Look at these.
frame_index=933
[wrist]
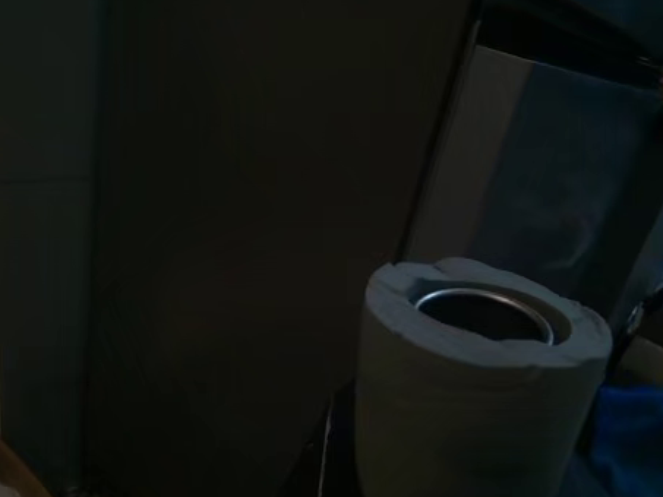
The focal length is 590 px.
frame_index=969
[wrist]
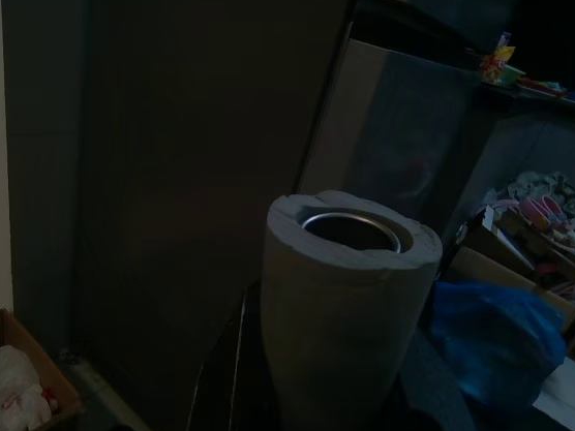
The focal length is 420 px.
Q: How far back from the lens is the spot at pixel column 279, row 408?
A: Its depth is about 6.7 cm.
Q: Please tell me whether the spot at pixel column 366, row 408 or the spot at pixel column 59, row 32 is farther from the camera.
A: The spot at pixel column 59, row 32 sits farther back.
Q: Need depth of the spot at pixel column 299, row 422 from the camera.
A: Close to 6.7 cm.
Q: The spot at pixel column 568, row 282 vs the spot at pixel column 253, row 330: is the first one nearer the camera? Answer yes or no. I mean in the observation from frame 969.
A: No
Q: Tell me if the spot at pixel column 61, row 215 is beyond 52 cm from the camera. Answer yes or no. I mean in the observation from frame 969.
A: Yes
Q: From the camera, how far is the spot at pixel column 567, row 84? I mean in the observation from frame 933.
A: The depth is 45.9 cm.
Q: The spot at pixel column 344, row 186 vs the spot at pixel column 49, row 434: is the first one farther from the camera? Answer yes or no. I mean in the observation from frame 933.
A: No
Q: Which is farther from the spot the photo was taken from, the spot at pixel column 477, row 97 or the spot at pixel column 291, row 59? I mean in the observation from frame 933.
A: That would be the spot at pixel column 291, row 59.
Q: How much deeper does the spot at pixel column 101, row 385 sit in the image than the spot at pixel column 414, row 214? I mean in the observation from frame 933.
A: Around 40.7 cm, I think.
